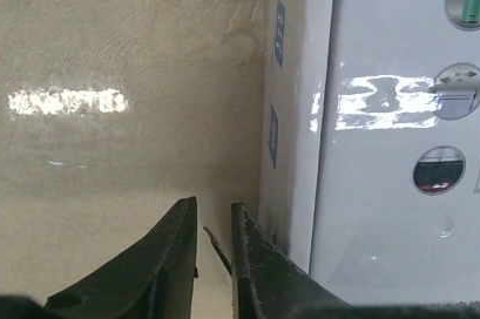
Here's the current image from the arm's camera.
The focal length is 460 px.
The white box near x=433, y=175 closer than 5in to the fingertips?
yep

